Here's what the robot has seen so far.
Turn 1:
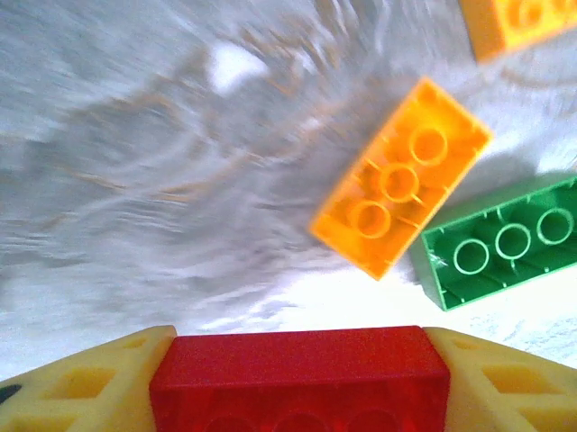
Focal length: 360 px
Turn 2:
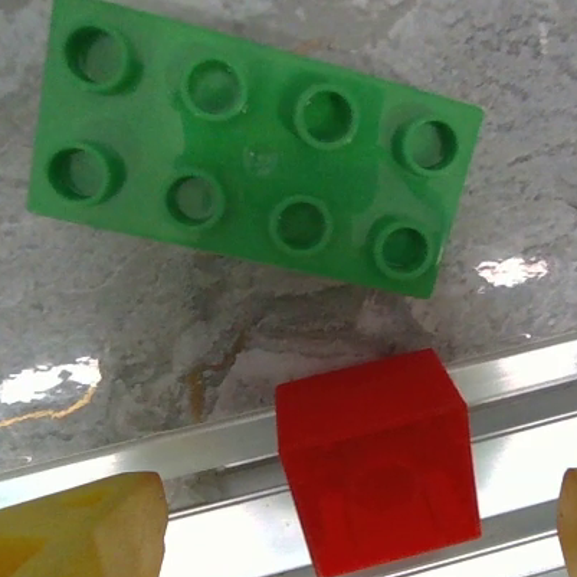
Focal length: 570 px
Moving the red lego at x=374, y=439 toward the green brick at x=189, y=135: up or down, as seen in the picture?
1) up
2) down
1
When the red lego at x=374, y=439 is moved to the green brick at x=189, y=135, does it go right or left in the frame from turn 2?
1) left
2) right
1
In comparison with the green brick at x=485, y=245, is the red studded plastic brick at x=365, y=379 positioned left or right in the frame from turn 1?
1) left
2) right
1
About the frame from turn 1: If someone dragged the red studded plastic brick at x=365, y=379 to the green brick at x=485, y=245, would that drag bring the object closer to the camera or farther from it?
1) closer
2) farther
2
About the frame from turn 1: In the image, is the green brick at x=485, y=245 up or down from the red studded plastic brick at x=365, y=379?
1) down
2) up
2
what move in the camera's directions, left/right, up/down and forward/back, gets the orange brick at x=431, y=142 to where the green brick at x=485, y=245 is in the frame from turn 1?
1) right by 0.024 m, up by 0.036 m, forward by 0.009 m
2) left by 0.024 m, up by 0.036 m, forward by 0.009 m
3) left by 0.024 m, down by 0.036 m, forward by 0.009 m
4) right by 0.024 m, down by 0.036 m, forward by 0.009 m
4
